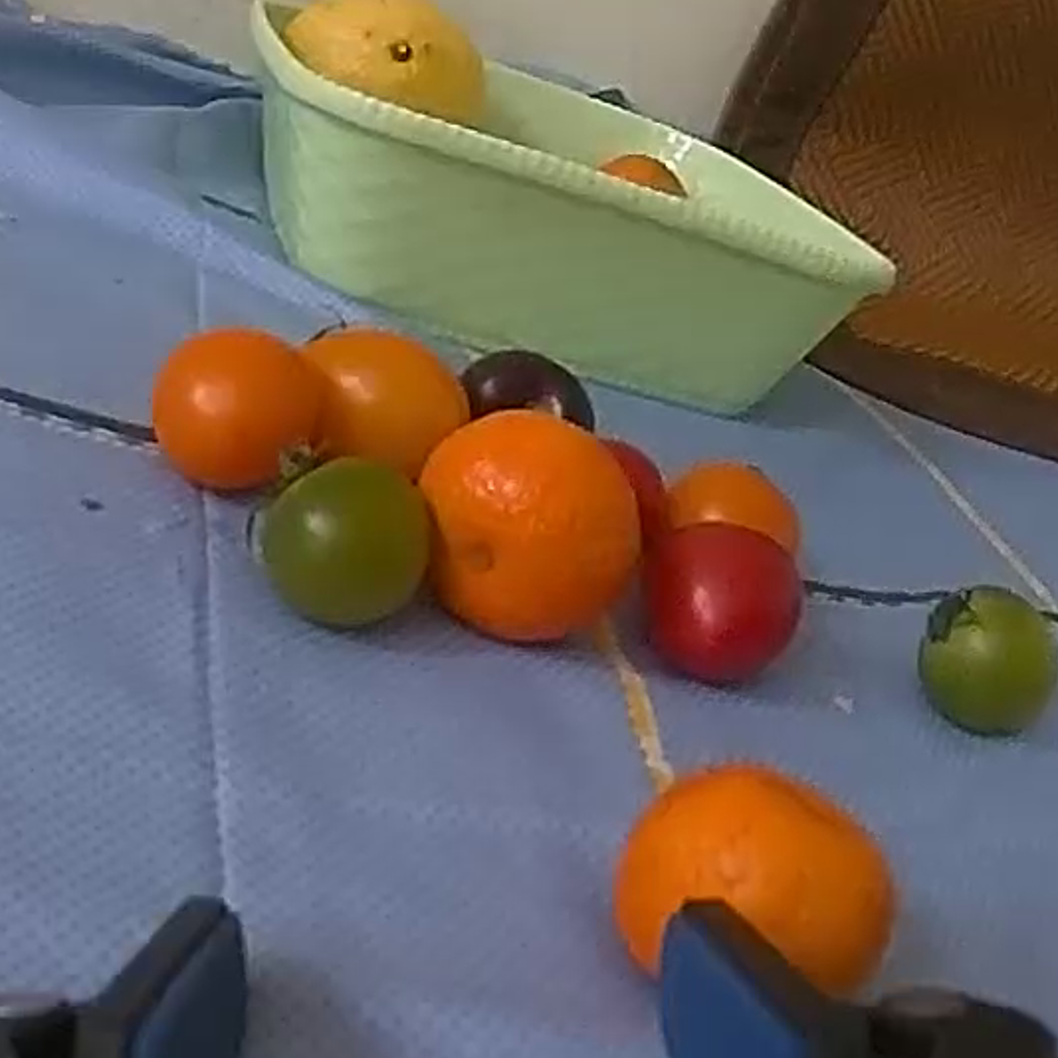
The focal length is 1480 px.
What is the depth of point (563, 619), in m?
0.24
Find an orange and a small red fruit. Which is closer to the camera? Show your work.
Orange: pixel (740, 837), depth ≈ 18.1 cm
Small red fruit: pixel (718, 585), depth ≈ 25.5 cm
Compare the depths: 18.1 < 25.5
Closer to the camera: orange
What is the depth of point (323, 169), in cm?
33.4
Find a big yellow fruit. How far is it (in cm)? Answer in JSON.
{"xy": [399, 50], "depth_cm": 41.2}
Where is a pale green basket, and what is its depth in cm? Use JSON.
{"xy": [498, 236], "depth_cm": 34.0}
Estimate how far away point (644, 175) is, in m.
0.46
